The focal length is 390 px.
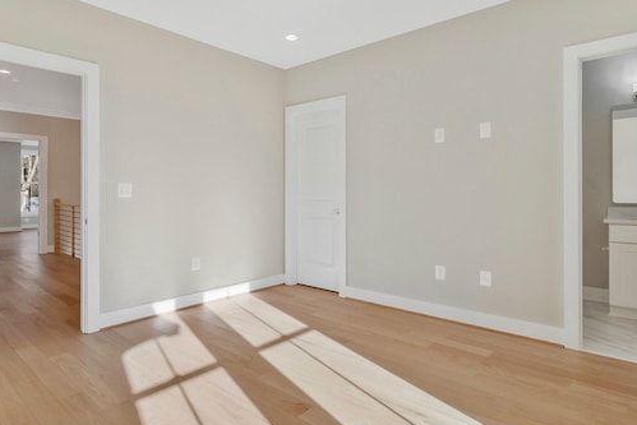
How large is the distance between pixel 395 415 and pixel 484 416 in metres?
0.45

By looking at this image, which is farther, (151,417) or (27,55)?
(27,55)

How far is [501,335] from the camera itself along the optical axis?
10.4 feet

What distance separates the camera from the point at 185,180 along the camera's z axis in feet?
12.8

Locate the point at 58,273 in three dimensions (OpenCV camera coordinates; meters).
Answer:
(-3.71, 0.87, 5.68)

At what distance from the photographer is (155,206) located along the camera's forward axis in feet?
12.0

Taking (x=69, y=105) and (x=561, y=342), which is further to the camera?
(x=69, y=105)

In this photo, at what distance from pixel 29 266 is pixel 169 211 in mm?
4043

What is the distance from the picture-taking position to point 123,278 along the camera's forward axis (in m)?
3.46

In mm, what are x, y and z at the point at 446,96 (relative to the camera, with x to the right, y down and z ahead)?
(1140, -1039, 3472)

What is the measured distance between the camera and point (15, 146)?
10932mm

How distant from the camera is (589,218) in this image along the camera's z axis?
4.23 m

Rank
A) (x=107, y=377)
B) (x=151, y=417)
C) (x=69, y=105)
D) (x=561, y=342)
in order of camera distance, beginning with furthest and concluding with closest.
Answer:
(x=69, y=105) → (x=561, y=342) → (x=107, y=377) → (x=151, y=417)

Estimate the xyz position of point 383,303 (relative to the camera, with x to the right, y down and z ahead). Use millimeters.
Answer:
(660, 915, 4015)

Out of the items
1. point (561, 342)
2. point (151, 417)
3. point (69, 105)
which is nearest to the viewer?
point (151, 417)

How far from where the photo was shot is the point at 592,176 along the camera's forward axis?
4202mm

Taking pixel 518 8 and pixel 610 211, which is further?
pixel 610 211

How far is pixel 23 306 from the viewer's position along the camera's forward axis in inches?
157

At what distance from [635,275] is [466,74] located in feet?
7.77

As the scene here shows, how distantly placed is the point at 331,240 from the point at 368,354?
1.87 metres

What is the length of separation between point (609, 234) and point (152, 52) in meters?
4.58

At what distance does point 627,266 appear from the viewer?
11.8 feet

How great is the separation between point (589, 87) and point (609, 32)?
1.77 m
